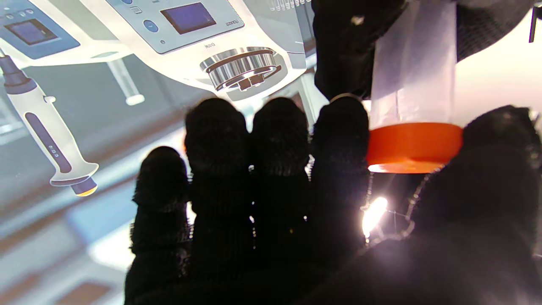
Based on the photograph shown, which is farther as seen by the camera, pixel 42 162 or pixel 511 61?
pixel 511 61

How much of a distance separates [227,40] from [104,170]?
1.584 feet

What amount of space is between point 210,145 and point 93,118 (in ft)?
1.713

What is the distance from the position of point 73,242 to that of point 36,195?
0.114 metres

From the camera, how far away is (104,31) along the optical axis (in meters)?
0.478

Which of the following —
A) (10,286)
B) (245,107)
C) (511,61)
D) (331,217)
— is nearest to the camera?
(331,217)

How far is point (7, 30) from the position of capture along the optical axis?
38.5 centimetres

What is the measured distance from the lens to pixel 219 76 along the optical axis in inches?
26.51

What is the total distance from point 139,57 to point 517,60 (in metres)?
3.766

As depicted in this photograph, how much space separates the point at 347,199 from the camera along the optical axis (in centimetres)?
9.1

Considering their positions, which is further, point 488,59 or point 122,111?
point 488,59

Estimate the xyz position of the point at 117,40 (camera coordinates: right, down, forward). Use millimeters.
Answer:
(-328, -243, 494)

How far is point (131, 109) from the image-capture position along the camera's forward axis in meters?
0.514

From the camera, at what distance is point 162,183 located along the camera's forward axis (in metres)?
0.089

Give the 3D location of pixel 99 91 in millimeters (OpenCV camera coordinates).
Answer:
(-352, -128, 474)

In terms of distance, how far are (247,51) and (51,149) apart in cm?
56.8

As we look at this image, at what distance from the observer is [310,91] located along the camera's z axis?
3.434ft

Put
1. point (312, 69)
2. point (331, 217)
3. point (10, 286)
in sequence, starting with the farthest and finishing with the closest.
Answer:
point (312, 69) → point (10, 286) → point (331, 217)

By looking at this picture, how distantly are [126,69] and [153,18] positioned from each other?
0.145 m

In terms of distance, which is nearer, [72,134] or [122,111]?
[72,134]

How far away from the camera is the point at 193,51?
0.613m

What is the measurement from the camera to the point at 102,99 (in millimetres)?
478

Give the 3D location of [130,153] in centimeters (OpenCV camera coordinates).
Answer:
(-31.1, 0.1, 51.7)
